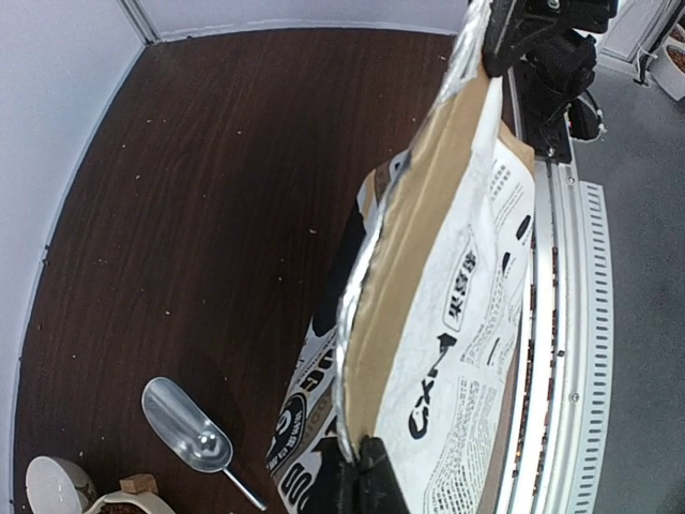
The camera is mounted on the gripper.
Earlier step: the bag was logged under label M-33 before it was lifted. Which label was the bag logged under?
M-33
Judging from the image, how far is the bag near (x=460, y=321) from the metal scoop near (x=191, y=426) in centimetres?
31.3 cm
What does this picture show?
A printed bag held up by black grippers over a dark wooden surface, with a metal scoop lying beside it.
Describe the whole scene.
A tall printed bag in white, brown and black stands on a dark wood-grain surface, with black gripper parts at its top and bottom ends. A shiny metal scoop lies to its left, near a white cup and a container of brown contents in the lower left corner. Pale walls border the surface, and a metal rail runs along the right side above a grey floor.
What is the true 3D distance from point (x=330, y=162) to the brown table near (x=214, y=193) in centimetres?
15.8 cm
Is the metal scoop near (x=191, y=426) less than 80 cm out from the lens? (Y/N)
Y
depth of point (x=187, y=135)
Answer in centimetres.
48.2 cm
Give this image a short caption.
Printed bag and metal scoop on dark table
